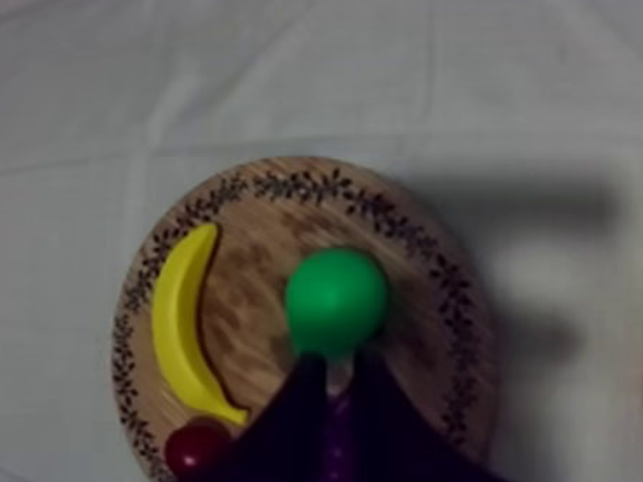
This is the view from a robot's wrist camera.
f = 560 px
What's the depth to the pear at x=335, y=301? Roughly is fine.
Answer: 33 centimeters.
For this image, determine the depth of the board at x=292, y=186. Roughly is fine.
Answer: 40 centimeters.
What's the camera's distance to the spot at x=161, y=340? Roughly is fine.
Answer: 39 centimeters.
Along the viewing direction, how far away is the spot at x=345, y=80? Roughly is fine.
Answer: 41 centimeters.
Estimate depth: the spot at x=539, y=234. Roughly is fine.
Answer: 34 centimeters.
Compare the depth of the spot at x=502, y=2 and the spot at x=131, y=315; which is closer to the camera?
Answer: The spot at x=502, y=2.
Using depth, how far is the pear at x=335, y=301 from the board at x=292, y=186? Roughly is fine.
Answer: 11 centimeters.
